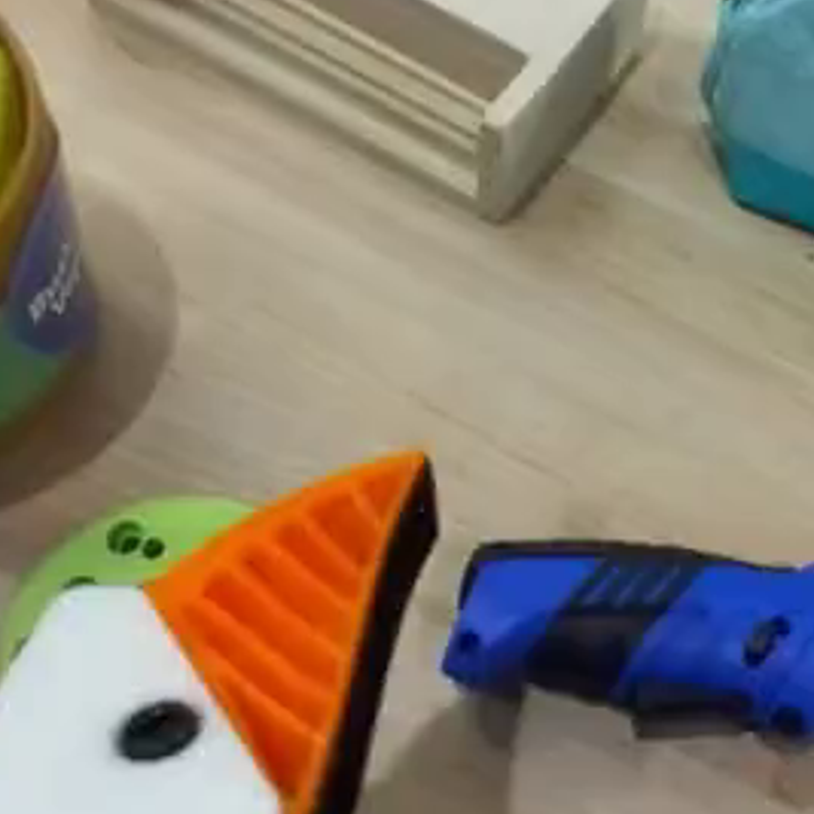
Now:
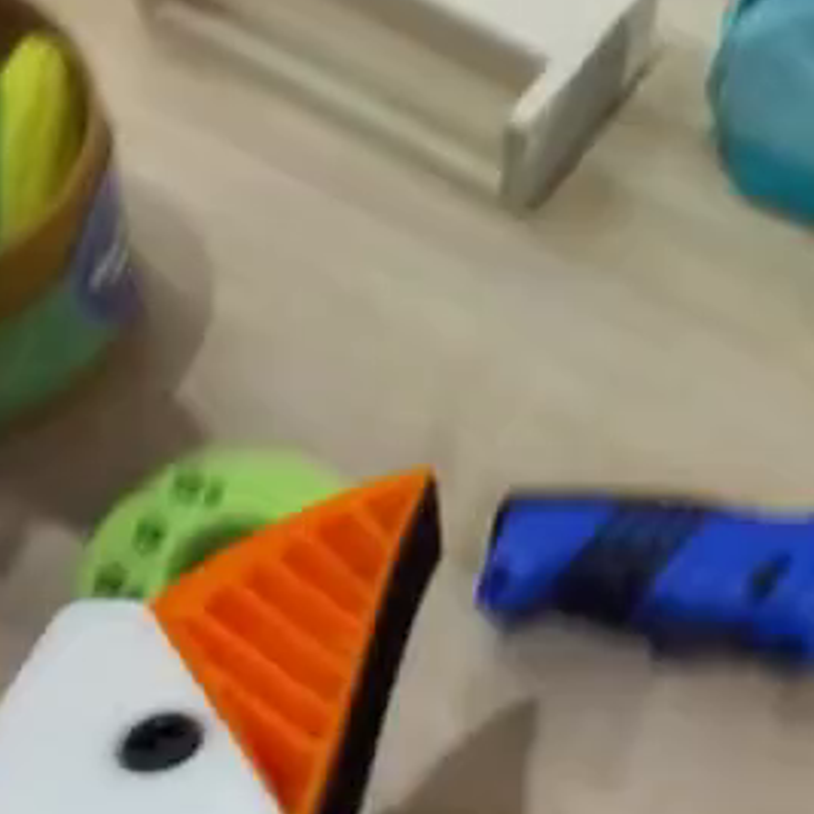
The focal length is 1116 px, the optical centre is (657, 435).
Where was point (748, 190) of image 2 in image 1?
[745, 198]
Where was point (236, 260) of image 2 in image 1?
[190, 278]
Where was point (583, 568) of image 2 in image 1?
[563, 628]
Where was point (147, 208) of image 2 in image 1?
[96, 223]
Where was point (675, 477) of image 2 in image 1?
[666, 516]
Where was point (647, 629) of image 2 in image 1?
[631, 704]
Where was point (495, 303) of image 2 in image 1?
[472, 324]
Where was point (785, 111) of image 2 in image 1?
[787, 116]
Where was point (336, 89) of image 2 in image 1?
[301, 88]
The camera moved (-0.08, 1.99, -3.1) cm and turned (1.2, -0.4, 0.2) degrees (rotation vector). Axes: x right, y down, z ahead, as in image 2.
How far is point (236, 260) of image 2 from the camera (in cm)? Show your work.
In image 1: (190, 278)
Lens distortion: small
Without the rotation = (190, 278) rotated by (-1.2, 0.4, -0.2) degrees = (200, 304)
Shift in y = 304 - 260 = 44 px
Pixels from centre = 304 - 435 = -131 px
Depth = (focal length · move down - pixels from centre · move ahead) / shift = (1116 · 1.99 - (-131) · (-3.1)) / 44 = (2220.84 - 406.1) / 44 = 1814.74 / 44 = 41.2 cm
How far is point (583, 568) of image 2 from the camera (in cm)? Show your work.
In image 1: (563, 628)
Lens distortion: small
Without the rotation = (563, 628) rotated by (-1.2, 0.4, -0.2) degrees = (571, 652)
Shift in y = 652 - 568 = 84 px
Pixels from centre = 652 - 435 = 217 px
Depth = (focal length · move down - pixels from centre · move ahead) / shift = (1116 · 1.99 - 217 · (-3.1)) / 84 = (2220.84 - (-672.7)) / 84 = 2893.54 / 84 = 34.4 cm
